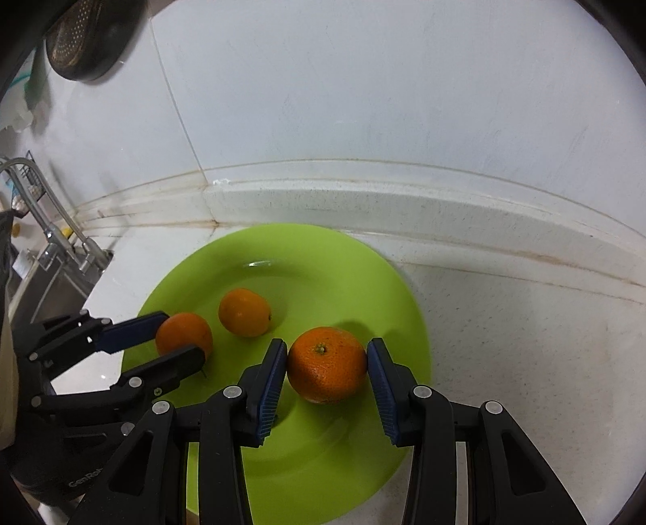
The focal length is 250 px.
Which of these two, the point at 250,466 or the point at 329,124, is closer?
the point at 250,466

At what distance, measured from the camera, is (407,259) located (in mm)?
188

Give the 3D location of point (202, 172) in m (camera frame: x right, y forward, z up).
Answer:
(-0.127, 0.216, 0.108)

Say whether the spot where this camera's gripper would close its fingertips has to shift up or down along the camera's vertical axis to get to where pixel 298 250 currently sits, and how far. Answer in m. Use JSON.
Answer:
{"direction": "up", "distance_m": 0.057}

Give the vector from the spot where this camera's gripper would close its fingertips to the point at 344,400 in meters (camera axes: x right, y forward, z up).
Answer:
(0.009, -0.006, -0.030)

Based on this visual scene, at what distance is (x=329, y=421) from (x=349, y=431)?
0.013 metres

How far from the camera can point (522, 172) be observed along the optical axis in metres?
0.132

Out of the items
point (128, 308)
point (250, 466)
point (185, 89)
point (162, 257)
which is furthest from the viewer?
point (162, 257)

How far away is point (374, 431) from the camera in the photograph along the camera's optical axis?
0.105 m

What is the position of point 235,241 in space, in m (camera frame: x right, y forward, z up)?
(-0.077, 0.199, 0.031)

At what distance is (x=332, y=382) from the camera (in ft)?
0.346

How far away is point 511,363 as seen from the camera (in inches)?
4.87

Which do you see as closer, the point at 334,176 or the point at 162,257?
the point at 334,176

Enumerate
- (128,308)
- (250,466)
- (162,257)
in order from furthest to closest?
(162,257) > (128,308) > (250,466)

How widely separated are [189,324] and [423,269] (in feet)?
0.554

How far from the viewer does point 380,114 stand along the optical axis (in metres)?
0.140

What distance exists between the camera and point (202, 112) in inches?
6.26

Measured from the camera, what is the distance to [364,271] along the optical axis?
0.534 feet

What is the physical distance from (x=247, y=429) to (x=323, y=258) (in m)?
0.131

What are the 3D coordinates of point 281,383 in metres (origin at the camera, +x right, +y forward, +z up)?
(-0.020, 0.103, -0.047)

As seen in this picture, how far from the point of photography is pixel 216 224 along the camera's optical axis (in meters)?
0.253

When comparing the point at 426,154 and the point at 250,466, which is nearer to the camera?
the point at 250,466

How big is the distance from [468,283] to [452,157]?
94 mm

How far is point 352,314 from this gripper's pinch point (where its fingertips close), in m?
0.031

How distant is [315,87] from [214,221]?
7.01 inches

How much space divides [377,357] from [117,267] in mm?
336

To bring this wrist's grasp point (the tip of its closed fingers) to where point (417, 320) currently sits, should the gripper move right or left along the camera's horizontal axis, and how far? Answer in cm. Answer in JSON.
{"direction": "right", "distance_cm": 5.0}
